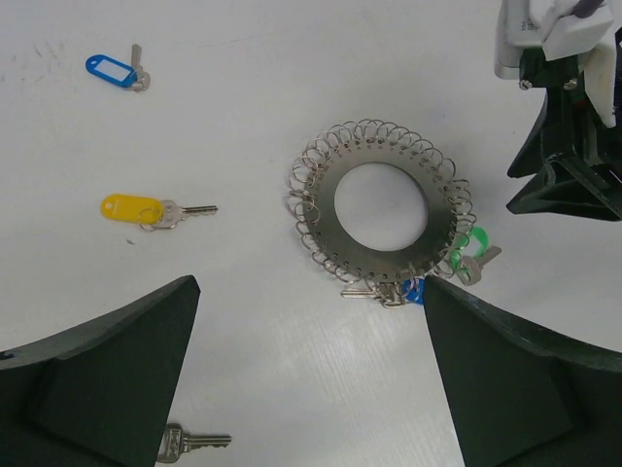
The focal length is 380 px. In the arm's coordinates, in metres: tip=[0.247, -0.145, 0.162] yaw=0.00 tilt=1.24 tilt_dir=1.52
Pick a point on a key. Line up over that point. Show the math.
Key: at (180, 443)
Spot straight below the gripper: (283, 331)
Error right in the picture ~ -0.069 m
Error up in the picture ~ -0.077 m
Picture right, in the arm's axes = (cos(yaw), sin(yaw)) = (cos(0.00), sin(0.00)) = (1.000, 0.000)
Picture up, in the arm's axes = (-sin(yaw), cos(yaw)) = (0.000, 1.000)
Move = error right * picture right + error up * picture up = -0.069 * (1.000, 0.000) + (-0.077) * (0.000, 1.000) = (-0.069, -0.077) m
Target = tip + move = (0.247, -0.145) + (-0.069, -0.077) = (0.178, -0.222) m
Distance to move = sqrt((-0.069)**2 + (-0.077)**2) = 0.103 m
Lined up before moving (within 0.02 m)? 0.103 >= 0.02, so no
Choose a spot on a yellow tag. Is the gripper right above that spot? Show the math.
Yellow tag: at (123, 208)
Spot straight below the gripper: (283, 331)
Error right in the picture ~ -0.131 m
Error up in the picture ~ 0.091 m
Picture right, in the arm's axes = (cos(yaw), sin(yaw)) = (cos(0.00), sin(0.00)) = (1.000, 0.000)
Picture up, in the arm's axes = (-sin(yaw), cos(yaw)) = (0.000, 1.000)
Move = error right * picture right + error up * picture up = -0.131 * (1.000, 0.000) + 0.091 * (0.000, 1.000) = (-0.131, 0.091) m
Target = tip + move = (0.247, -0.145) + (-0.131, 0.091) = (0.116, -0.054) m
Distance to move = sqrt((-0.131)**2 + 0.091**2) = 0.160 m
Lined up (within 0.02 m)? 0.160 >= 0.02, so no
